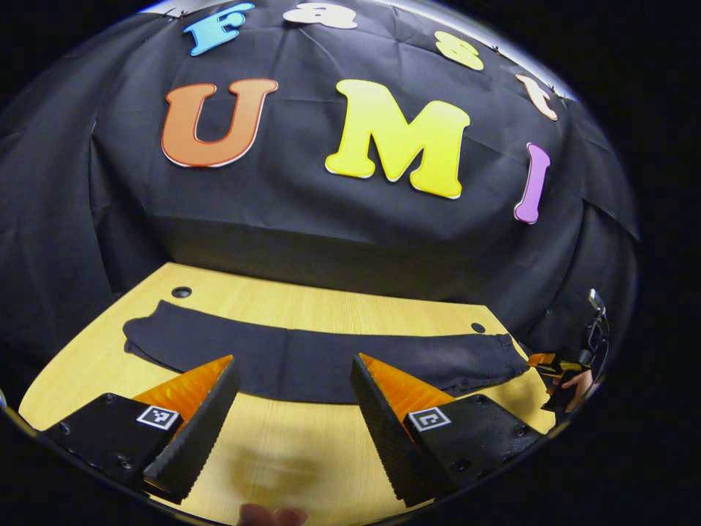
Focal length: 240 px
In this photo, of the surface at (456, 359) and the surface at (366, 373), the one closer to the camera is the surface at (366, 373).
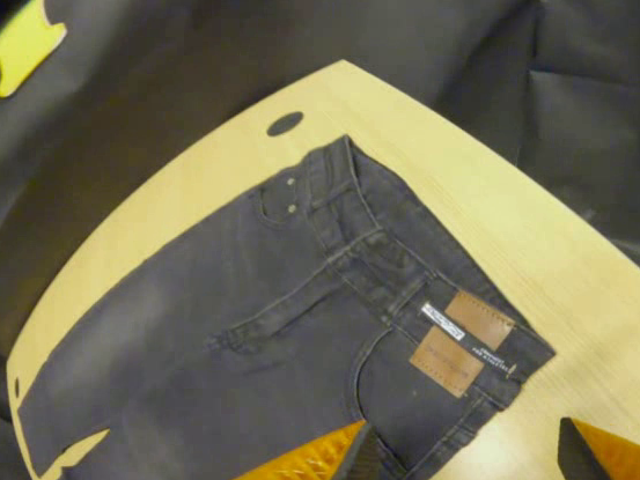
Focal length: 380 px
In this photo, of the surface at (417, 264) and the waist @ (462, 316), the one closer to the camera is the waist @ (462, 316).
